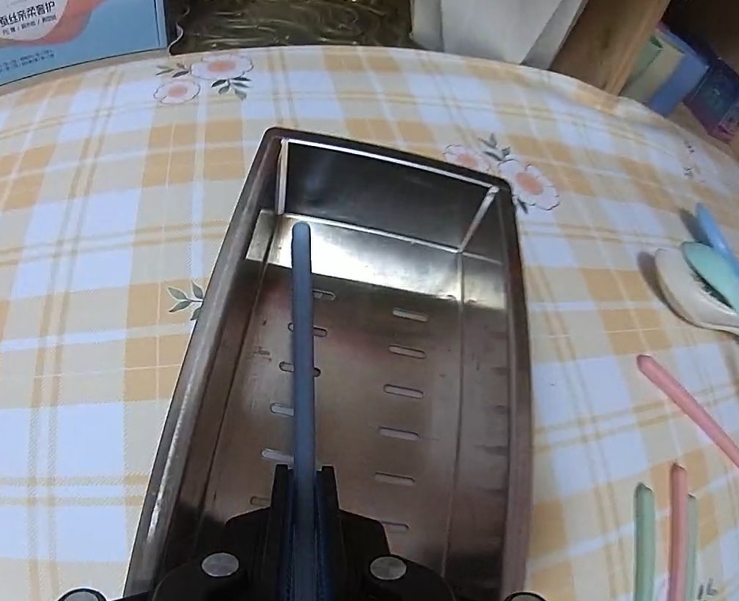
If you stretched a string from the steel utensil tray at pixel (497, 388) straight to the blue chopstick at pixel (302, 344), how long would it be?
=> 6.4 cm
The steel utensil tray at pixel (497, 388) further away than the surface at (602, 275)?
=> Nope
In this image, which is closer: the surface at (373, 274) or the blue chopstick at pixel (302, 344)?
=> The blue chopstick at pixel (302, 344)
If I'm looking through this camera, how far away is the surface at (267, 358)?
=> 15.6 cm
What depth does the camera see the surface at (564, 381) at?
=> 17.9 cm
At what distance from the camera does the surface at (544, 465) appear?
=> 15.7 cm
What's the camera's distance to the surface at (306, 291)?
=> 15.6 cm
